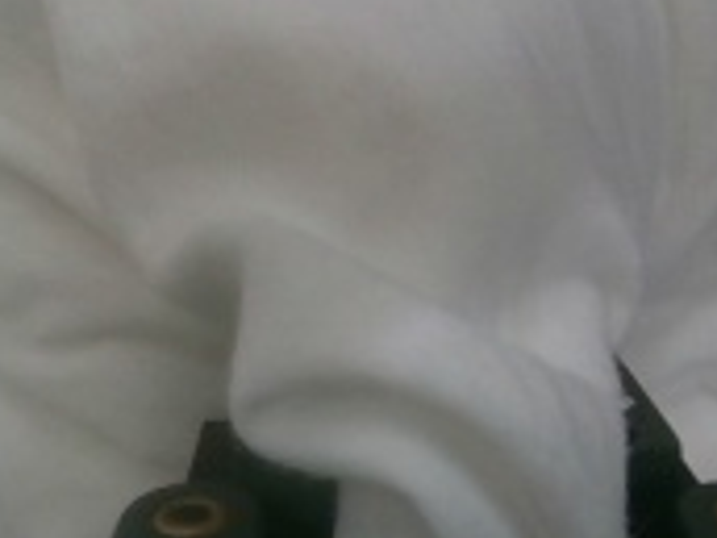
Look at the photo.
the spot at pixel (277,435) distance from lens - 3.1 inches
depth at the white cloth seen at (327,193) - 3.4 inches
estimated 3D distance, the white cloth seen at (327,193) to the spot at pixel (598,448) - 1.3 inches
